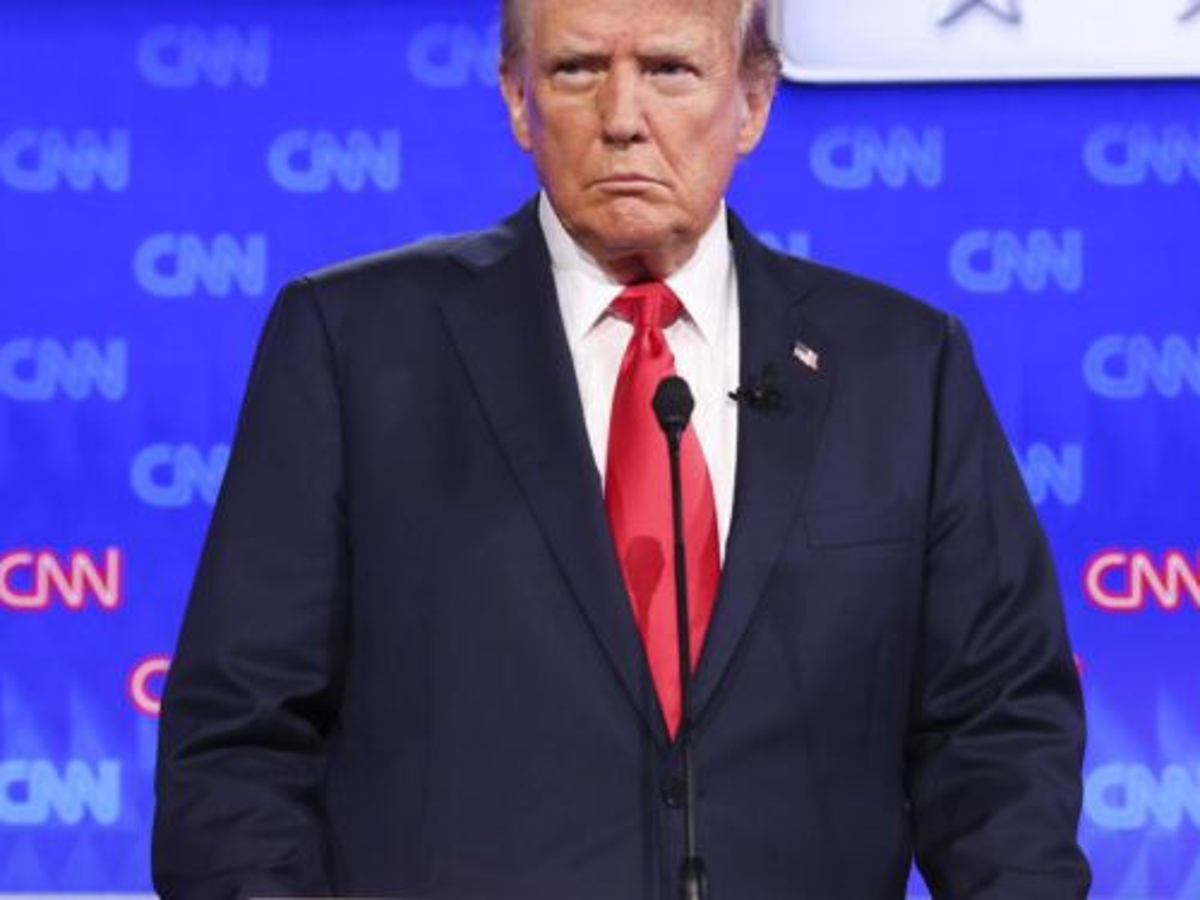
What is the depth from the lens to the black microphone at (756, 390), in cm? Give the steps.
Edges: (728, 395), (785, 395)
Physical span parallel to the image plane ≈ 3.6 cm
Apparent span = 785 − 728 = 57 px
Focal length ≈ 16120 px
Depth = focal length × physical span / apparent span = 16120 × 3.6 / 57 = 1018.1 cm
